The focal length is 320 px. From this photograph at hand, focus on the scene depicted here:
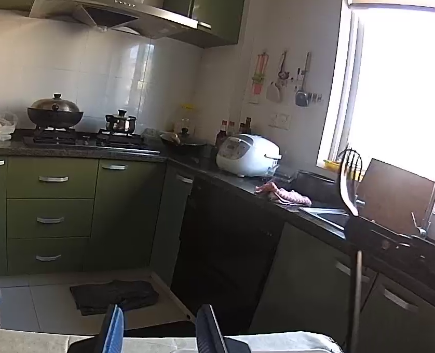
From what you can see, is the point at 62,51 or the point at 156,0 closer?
the point at 62,51

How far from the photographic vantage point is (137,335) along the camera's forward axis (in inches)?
52.89

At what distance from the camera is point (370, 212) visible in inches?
52.44

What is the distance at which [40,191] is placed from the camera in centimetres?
140.2

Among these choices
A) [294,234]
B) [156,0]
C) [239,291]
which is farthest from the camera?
[156,0]

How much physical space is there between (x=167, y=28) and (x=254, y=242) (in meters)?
1.410

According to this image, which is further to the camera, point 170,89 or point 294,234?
point 170,89

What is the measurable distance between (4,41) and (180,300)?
189.5 cm

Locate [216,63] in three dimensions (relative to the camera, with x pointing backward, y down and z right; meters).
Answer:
(-2.301, -0.855, 0.021)

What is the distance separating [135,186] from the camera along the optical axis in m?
1.718

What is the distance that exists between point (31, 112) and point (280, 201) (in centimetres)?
133.4

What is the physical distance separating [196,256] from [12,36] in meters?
1.724

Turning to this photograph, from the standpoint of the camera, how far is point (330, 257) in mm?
955

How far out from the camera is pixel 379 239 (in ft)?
0.580

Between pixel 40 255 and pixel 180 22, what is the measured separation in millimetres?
1537

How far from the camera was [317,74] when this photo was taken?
170.9cm

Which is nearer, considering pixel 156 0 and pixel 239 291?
pixel 239 291

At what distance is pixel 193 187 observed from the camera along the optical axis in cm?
157.0

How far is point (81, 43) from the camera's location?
1841mm

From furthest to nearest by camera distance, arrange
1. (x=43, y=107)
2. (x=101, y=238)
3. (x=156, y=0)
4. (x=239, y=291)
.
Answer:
(x=156, y=0)
(x=101, y=238)
(x=43, y=107)
(x=239, y=291)

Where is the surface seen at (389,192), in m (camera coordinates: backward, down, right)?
(-1.311, 0.034, 0.790)

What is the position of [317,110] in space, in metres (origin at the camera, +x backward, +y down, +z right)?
(-1.709, -0.383, 0.559)

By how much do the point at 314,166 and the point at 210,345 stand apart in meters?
1.703
